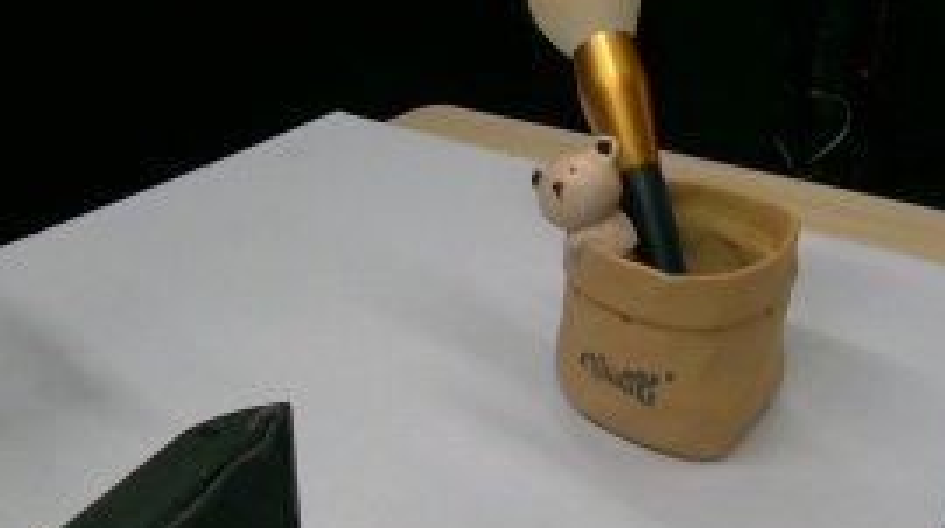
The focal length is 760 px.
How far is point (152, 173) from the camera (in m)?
0.84
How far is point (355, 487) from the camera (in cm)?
28.3
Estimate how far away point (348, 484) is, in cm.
28.4
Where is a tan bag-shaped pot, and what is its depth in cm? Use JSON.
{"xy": [666, 337], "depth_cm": 24.3}
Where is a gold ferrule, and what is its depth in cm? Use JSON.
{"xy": [603, 57], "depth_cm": 26.2}
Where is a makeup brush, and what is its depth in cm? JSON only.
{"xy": [589, 5], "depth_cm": 25.9}
